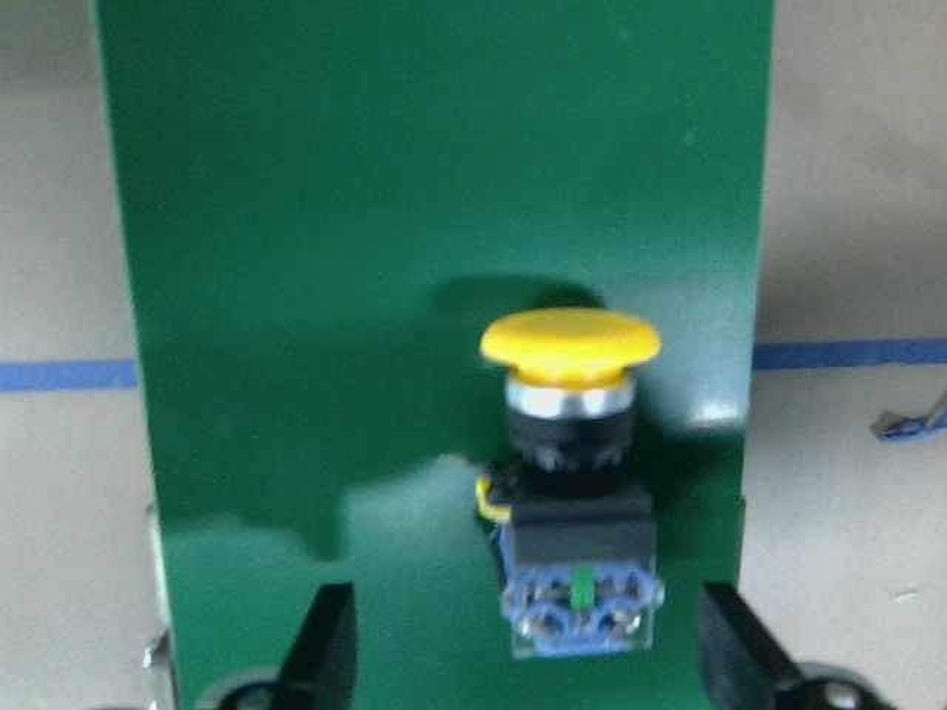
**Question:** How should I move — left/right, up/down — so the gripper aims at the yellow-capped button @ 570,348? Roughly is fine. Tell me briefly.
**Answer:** 1 cm right and 6 cm up in the tool frame.

